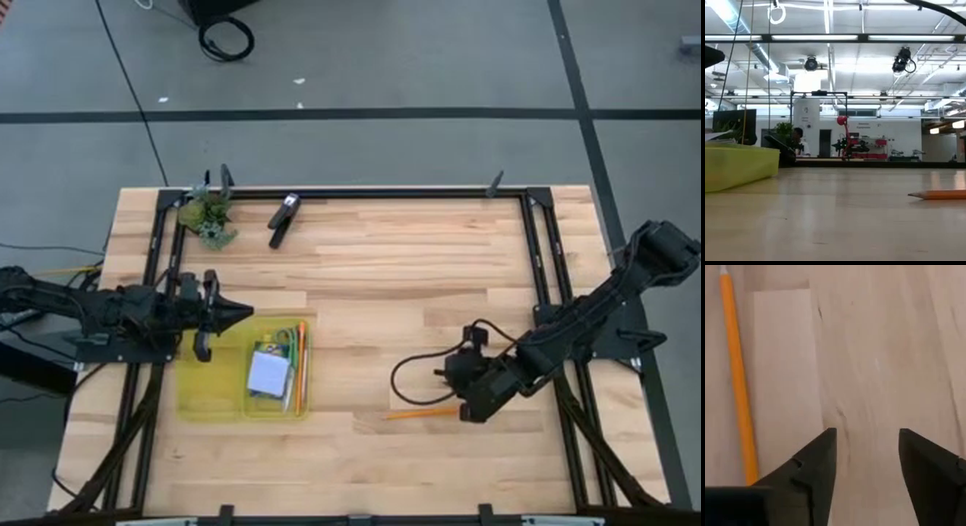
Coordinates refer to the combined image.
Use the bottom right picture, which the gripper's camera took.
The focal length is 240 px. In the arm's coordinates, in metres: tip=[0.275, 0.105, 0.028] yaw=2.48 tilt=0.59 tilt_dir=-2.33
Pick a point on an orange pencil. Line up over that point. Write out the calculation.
Orange pencil: pixel (737, 373)
Going straight down, the gripper lands at: (860, 441)
Offset right in the image ≈ -0.079 m
Offset up in the image ≈ 0.043 m
Image right, in the arm's axes = (cos(yaw), sin(yaw)) = (cos(2.48), sin(2.48)) = (-0.789, 0.614)
Image up, in the arm's axes = (-sin(yaw), cos(yaw)) = (-0.614, -0.789)
Move = offset right × image right + offset up × image up = -0.079 × (-0.789, 0.614) + 0.043 × (-0.614, -0.789) = (0.036, -0.082) m
Target = tip + move = (0.275, 0.105) + (0.036, -0.082) = (0.311, 0.023) m
Length of the move = √(0.036² + (-0.082)²) = 0.090 m
Lined up to begin with (within 0.02 m)? 0.090 ≥ 0.02, so no
